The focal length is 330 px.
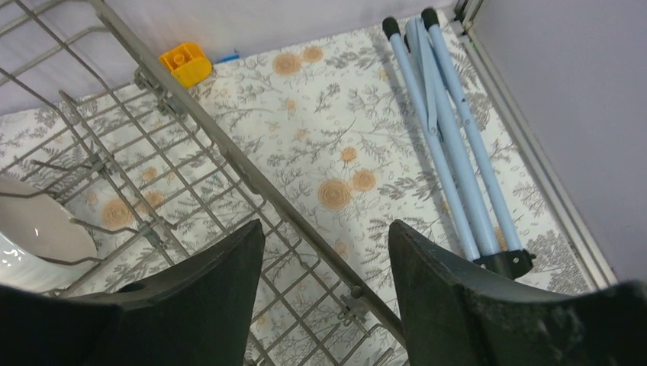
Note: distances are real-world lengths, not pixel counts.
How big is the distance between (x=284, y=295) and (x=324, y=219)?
97 millimetres

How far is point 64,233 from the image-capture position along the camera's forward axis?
0.335 metres

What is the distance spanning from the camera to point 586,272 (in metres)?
0.391

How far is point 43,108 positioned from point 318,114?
0.373 m

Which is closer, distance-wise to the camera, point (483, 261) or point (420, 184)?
point (483, 261)

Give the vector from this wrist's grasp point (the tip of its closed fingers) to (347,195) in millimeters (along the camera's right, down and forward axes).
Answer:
(26, -8, 255)

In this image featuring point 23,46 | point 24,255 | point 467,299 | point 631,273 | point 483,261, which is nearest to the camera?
point 467,299

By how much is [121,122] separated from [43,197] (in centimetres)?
12.9

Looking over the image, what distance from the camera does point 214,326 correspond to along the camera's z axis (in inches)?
3.31

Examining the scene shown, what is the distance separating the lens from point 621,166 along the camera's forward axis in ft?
1.221

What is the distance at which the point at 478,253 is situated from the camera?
1.109 ft

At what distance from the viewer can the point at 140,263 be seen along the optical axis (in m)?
0.377

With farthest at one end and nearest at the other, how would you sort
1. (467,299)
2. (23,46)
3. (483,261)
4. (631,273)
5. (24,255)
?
1. (631,273)
2. (23,46)
3. (483,261)
4. (24,255)
5. (467,299)

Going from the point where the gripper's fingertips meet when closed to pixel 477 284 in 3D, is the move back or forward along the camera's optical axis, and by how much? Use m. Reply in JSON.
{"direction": "back", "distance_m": 0.074}

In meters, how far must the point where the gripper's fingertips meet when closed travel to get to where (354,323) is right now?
0.249

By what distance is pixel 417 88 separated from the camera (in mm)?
382

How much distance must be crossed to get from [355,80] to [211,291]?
0.419 m

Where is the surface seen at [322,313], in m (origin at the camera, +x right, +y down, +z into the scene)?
(-0.005, 0.139, 0.361)

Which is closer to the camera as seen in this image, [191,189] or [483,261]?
[483,261]

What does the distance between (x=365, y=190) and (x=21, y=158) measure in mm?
438

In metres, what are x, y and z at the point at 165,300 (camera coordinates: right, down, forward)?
(-0.031, 0.022, 0.063)

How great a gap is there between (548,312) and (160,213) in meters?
0.421

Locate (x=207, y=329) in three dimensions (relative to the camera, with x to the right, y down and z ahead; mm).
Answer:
(-29, 35, 80)

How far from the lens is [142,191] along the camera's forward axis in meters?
0.405

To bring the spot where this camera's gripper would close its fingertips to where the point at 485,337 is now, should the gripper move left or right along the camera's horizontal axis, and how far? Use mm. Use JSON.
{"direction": "right", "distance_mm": 28}

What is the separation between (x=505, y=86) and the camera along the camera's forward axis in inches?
18.95
